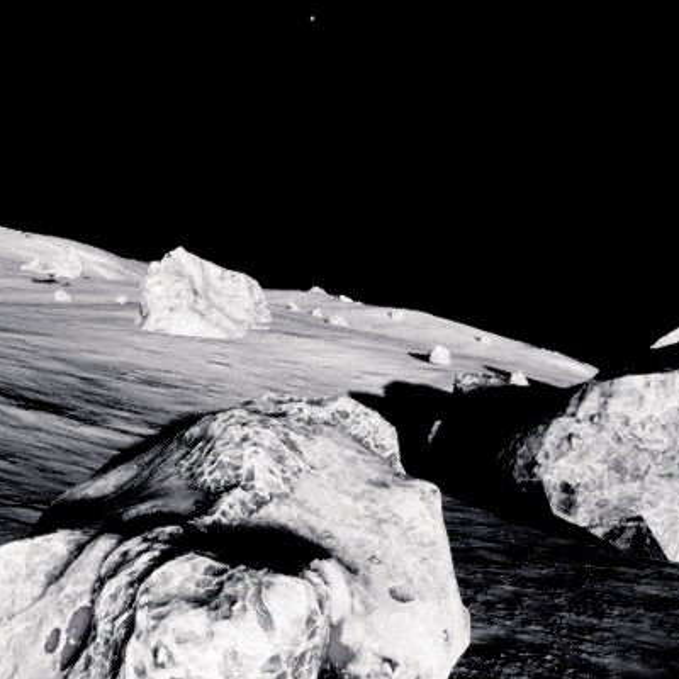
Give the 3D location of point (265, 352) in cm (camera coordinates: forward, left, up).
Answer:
(4579, 571, -137)

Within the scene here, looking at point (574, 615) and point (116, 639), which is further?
point (574, 615)

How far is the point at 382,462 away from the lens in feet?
23.7

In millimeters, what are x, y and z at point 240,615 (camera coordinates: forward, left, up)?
(2831, 514, -1470)

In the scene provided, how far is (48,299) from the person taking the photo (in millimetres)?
70841

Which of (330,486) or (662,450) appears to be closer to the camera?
(330,486)

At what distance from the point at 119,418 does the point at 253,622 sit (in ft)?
66.6

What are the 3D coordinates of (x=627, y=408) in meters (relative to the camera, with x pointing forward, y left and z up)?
(13.55, -7.76, -1.88)

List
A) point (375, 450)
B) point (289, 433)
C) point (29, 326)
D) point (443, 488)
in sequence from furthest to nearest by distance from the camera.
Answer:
1. point (29, 326)
2. point (443, 488)
3. point (375, 450)
4. point (289, 433)

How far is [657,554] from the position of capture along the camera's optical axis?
441 inches

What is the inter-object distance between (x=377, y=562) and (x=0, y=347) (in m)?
30.6

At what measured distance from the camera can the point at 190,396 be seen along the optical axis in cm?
2916

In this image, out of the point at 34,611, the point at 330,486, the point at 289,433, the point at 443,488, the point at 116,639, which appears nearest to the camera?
the point at 116,639

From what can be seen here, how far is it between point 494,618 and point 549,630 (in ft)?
2.75

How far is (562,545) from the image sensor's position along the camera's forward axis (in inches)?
524

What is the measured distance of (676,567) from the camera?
12.4 m

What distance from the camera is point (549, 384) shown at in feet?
160

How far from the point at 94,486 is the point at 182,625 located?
14.5ft

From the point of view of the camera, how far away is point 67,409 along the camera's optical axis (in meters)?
20.8

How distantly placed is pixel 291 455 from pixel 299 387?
31.1m

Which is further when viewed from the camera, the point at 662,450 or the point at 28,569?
the point at 662,450

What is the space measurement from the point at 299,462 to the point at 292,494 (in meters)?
0.52

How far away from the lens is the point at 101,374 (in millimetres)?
29259
